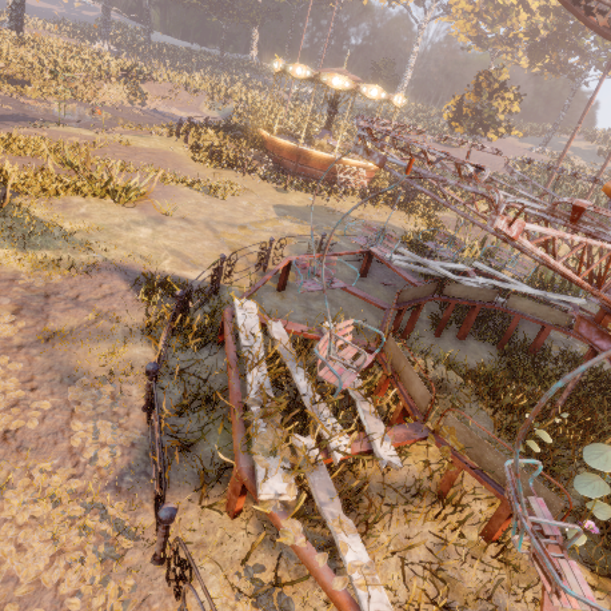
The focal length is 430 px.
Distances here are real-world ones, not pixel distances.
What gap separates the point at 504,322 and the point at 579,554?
7.92m

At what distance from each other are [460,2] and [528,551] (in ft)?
202

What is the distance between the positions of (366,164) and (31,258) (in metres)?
18.5

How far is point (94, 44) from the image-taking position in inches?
2263

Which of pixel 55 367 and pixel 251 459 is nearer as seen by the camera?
pixel 251 459

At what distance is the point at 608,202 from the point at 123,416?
448 inches

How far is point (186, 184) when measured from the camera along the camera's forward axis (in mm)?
15166

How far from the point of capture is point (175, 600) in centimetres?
386

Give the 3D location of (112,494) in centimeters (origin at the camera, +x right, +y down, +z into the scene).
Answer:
(-204, 198, 453)

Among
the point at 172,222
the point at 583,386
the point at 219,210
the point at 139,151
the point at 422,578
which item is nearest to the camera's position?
the point at 422,578

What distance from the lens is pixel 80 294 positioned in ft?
24.9

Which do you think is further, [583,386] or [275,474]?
[583,386]

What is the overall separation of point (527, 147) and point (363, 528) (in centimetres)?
5376

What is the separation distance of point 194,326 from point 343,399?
275cm

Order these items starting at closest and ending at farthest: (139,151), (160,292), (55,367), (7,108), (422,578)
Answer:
(422,578) < (55,367) < (160,292) < (139,151) < (7,108)

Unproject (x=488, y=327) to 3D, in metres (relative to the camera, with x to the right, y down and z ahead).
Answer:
(5.17, 0.60, 12.27)

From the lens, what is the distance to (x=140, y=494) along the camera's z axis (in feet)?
15.1

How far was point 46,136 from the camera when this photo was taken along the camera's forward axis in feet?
53.2

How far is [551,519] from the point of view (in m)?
4.10

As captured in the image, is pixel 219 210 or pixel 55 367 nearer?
pixel 55 367

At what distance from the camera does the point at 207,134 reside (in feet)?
74.2

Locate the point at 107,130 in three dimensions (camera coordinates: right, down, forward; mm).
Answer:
(-10383, -9202, 21697)

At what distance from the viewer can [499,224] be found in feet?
11.1
